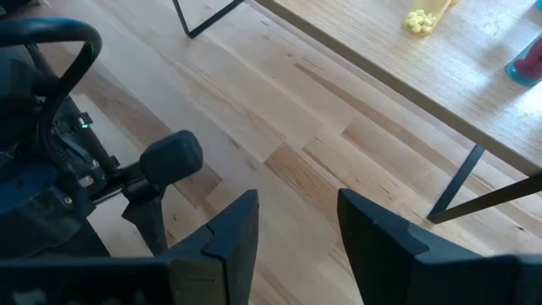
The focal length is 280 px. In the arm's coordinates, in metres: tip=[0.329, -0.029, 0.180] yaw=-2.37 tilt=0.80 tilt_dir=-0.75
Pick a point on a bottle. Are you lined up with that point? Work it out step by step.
Bottle: at (523, 69)
Where the gripper would land if lowered straight down: (297, 248)
Gap right in the picture: about 0.148 m
Gap up in the picture: about 0.095 m
Picture right, in the arm's axes = (cos(yaw), sin(yaw)) = (cos(-2.37), sin(-2.37)) = (-0.717, -0.697)
Picture up, in the arm's axes = (-sin(yaw), cos(yaw)) = (0.697, -0.717)
Move = gap right * picture right + gap up * picture up = 0.148 * (-0.717, -0.697) + 0.095 * (0.697, -0.717) = (-0.040, -0.171) m
New position = tip + move = (0.329, -0.029) + (-0.040, -0.171) = (0.289, -0.200) m
Distance to move = sqrt((-0.040)^2 + (-0.171)^2) = 0.176 m
Lined up (within 0.02 m)? 0.176 >= 0.02, so no
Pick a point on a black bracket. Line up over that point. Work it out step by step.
Black bracket: at (192, 33)
Where the gripper would land if lowered straight down: (297, 248)
Gap right in the picture: about -0.148 m
Gap up in the picture: about 0.303 m
Picture right, in the arm's axes = (cos(yaw), sin(yaw)) = (cos(-2.37), sin(-2.37)) = (-0.717, -0.697)
Picture up, in the arm's axes = (-sin(yaw), cos(yaw)) = (0.697, -0.717)
Move = gap right * picture right + gap up * picture up = -0.148 * (-0.717, -0.697) + 0.303 * (0.697, -0.717) = (0.317, -0.114) m
New position = tip + move = (0.329, -0.029) + (0.317, -0.114) = (0.646, -0.143) m
Distance to move = sqrt(0.317^2 + (-0.114)^2) = 0.337 m
Lined up to begin with (within 0.02 m)? 0.337 >= 0.02, so no
